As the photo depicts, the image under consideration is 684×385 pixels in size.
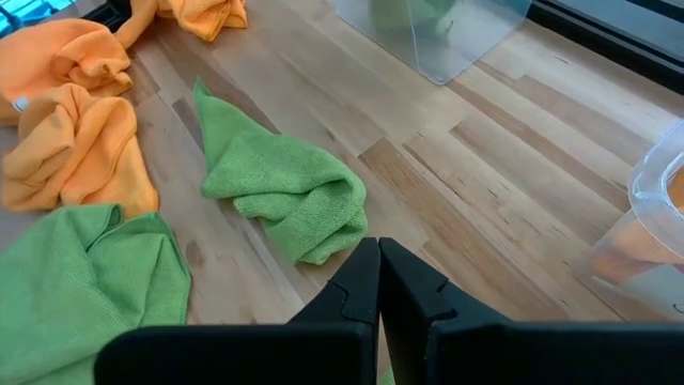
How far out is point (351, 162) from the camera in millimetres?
376

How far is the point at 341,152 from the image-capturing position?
0.384m

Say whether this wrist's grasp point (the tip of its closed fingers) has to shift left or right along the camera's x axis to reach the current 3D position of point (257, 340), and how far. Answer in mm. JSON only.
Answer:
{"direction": "left", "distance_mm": 20}

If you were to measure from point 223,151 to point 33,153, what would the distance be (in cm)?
21.5

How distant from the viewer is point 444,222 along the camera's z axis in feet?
1.070

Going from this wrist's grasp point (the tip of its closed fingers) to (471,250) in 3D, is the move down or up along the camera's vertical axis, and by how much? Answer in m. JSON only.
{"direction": "down", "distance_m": 0.033}

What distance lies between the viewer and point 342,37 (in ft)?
1.531

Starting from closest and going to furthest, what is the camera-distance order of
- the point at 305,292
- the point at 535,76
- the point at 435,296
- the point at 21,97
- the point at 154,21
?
the point at 435,296 < the point at 305,292 < the point at 535,76 < the point at 21,97 < the point at 154,21

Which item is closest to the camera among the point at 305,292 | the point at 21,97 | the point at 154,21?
the point at 305,292

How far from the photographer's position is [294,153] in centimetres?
36.5

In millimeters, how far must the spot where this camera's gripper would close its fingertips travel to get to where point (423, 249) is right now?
220

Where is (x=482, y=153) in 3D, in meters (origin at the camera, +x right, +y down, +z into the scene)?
(0.136, -0.040, 0.351)

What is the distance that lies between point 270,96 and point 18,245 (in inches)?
11.98

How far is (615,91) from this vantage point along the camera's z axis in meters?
0.353

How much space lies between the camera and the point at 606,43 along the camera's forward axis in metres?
0.367

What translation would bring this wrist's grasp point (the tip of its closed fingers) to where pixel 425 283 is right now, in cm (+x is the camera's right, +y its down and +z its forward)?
(0.6, 0.1, -3.6)

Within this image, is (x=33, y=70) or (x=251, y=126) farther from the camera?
(x=33, y=70)

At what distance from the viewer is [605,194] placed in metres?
0.309

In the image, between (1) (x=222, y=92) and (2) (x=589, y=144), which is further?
(1) (x=222, y=92)

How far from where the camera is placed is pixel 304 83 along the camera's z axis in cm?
44.2

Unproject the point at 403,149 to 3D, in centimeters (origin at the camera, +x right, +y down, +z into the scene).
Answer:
(5.9, -4.7, 37.1)

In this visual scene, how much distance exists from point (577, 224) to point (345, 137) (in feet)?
0.790

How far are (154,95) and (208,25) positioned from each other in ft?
0.417

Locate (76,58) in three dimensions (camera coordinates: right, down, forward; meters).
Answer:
(-0.384, -0.190, 0.483)

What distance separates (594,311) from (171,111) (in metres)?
0.518

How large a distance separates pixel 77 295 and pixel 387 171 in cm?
30.8

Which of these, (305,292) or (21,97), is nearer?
(305,292)
